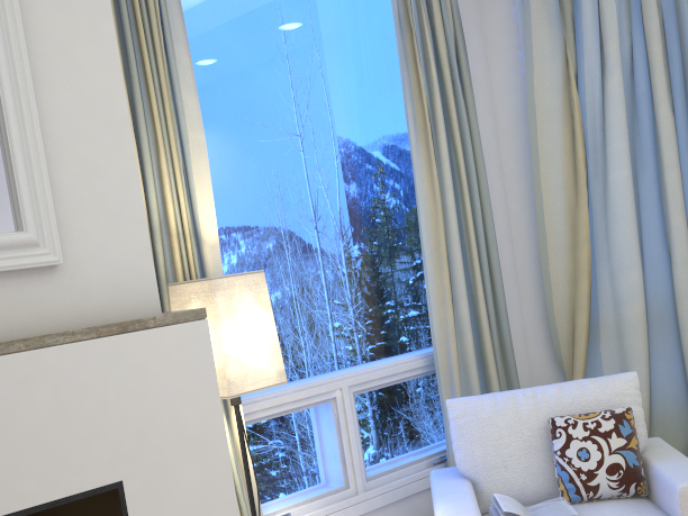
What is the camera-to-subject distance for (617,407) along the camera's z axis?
310 cm

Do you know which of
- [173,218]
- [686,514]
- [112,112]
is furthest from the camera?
[173,218]

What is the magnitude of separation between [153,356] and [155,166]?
759mm

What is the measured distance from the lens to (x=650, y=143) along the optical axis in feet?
12.8

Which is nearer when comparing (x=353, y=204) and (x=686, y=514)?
(x=686, y=514)

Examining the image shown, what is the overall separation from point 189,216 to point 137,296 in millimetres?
546

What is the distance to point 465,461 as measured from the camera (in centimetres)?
312

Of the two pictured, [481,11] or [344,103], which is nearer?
[344,103]

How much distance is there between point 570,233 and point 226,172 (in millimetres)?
1457

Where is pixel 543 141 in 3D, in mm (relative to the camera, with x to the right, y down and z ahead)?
(789, -461, 3930)

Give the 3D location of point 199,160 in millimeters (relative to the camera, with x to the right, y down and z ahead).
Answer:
(-418, -282, 2953)

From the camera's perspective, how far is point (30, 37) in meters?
2.34

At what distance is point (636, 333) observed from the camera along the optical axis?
385cm

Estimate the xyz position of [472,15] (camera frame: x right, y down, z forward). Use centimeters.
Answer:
(51, -96, 399)

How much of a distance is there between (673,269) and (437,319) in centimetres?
100

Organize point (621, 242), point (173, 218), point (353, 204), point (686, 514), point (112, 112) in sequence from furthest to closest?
point (621, 242) > point (353, 204) > point (173, 218) > point (686, 514) > point (112, 112)

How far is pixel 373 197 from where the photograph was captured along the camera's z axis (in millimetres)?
3640

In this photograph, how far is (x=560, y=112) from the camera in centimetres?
392

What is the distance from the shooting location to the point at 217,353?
261 cm

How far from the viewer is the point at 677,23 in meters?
3.88

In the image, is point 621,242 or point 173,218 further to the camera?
point 621,242

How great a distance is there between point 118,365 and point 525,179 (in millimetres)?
2209

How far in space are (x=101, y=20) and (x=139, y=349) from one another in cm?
79
